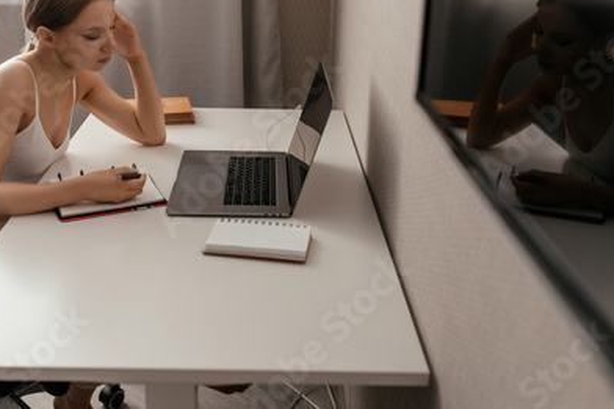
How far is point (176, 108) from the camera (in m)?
1.86
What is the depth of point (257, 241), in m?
1.16
